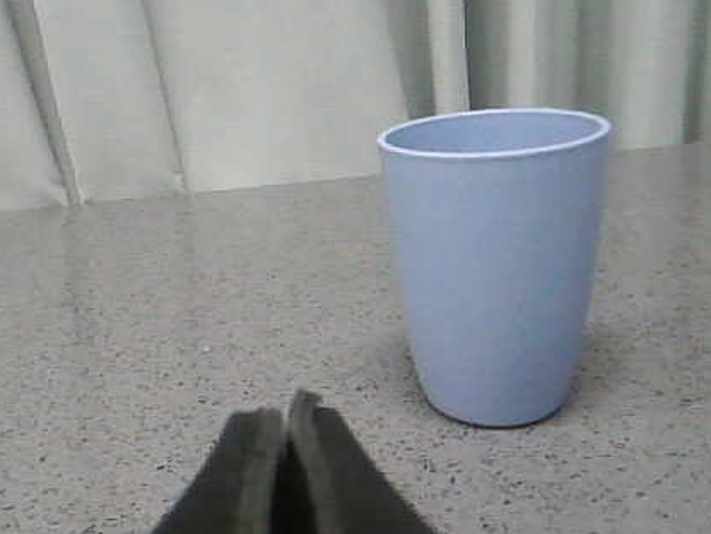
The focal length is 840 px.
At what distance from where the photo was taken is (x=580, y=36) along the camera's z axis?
2.332 feet

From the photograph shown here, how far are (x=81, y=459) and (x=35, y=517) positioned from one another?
3.5 cm

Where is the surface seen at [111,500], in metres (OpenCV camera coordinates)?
(-0.083, 0.080, 0.282)

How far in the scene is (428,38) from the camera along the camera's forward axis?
687 mm

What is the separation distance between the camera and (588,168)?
276 millimetres

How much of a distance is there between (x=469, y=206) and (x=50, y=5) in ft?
1.541

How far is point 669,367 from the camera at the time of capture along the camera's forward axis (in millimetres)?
352

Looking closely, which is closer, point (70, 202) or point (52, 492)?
point (52, 492)

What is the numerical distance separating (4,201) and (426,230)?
50.0cm

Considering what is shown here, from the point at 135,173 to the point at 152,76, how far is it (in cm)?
8.0

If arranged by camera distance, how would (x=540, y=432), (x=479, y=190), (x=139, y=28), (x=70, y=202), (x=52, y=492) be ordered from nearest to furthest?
1. (x=479, y=190)
2. (x=52, y=492)
3. (x=540, y=432)
4. (x=139, y=28)
5. (x=70, y=202)

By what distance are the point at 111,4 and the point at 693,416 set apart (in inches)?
19.75

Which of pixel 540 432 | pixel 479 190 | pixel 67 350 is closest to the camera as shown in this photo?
pixel 479 190

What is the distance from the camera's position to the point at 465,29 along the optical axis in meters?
0.689

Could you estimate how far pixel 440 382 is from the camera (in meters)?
0.313

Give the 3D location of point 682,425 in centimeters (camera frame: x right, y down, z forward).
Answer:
(11.5, 5.6, 30.9)

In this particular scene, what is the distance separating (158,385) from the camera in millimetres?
362

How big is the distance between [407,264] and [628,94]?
48.2 cm

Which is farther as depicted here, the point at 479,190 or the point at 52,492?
the point at 52,492

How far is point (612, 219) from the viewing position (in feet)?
1.769

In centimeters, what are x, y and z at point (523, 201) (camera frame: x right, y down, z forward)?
(5.2, -2.1, 26.9)

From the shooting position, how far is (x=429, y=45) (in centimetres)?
68.7

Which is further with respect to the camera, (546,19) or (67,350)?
(546,19)
